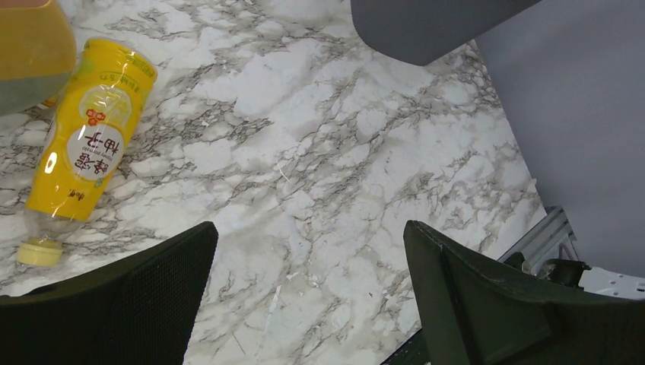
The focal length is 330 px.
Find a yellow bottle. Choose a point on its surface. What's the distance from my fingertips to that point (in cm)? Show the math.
Where the fingertips would meet: pixel (309, 227), depth ~ 14.9 cm
Yellow bottle: pixel (108, 87), depth ~ 30.7 cm
Forward = object depth - fingertip depth = 30.7 - 14.9 = 15.8 cm
Right of the fingertips ~ -19.7 cm
Down from the fingertips ~ -11.1 cm
Total distance = sqrt(forward**2 + right**2 + down**2) = sqrt(15.8**2 + (-19.7)**2 + (-11.1)**2) = 27.6 cm
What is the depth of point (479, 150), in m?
0.675
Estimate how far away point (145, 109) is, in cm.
38.2
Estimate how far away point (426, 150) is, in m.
0.598
